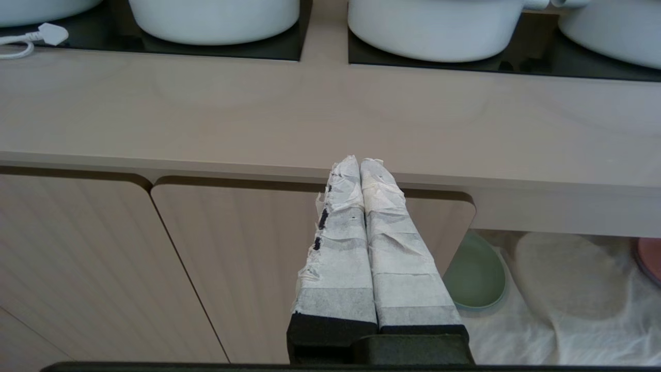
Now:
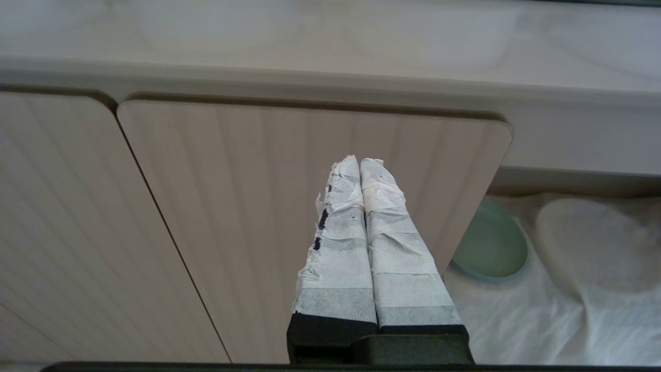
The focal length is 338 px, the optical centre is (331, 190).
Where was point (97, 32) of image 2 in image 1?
[134, 123]
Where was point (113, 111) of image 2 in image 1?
[148, 190]
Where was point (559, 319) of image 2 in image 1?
[532, 343]
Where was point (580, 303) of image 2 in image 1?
[551, 328]
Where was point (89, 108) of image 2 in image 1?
[128, 188]
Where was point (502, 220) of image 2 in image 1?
[484, 251]
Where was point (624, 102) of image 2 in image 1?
[562, 187]
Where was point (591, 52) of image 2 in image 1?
[542, 136]
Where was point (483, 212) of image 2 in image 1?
[466, 243]
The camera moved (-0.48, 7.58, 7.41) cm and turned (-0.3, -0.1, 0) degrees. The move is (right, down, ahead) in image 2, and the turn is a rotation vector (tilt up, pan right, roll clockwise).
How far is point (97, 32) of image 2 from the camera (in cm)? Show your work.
Same point in image 1: (134, 123)
Lens distortion: small
Without the rotation = (134, 123) rotated by (0.3, 0.1, 0) degrees = (135, 121)
Shift in y = 121 − 32 = 89 px
Pixels from centre = 121 − 190 = -69 px
Depth = (focal length × move down − pixels from centre × move ahead) / shift = (338 × 7.58 − (-69) × 7.41) / 89 = (2562.04 − (-511.29)) / 89 = 3073.33 / 89 = 34.5 cm
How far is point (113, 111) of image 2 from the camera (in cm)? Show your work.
Same point in image 1: (148, 190)
Lens distortion: small
Without the rotation = (148, 190) rotated by (0.3, 0.1, 0) degrees = (149, 188)
Shift in y = 188 − 111 = 77 px
Pixels from centre = 188 − 190 = -2 px
Depth = (focal length × move down − pixels from centre × move ahead) / shift = (338 × 7.58 − (-2) × 7.41) / 77 = (2562.04 − (-14.82)) / 77 = 2576.86 / 77 = 33.5 cm
